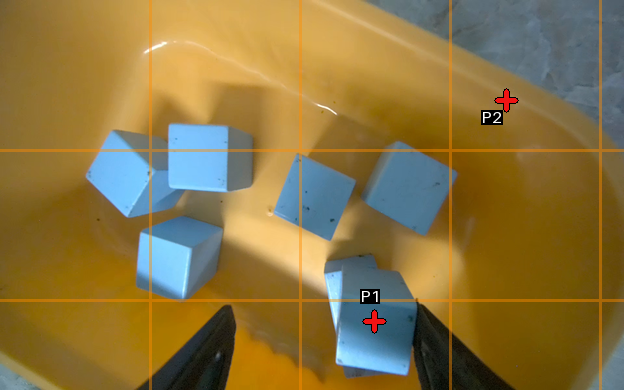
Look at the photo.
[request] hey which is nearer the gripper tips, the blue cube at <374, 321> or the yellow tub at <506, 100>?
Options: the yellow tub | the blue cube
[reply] the blue cube
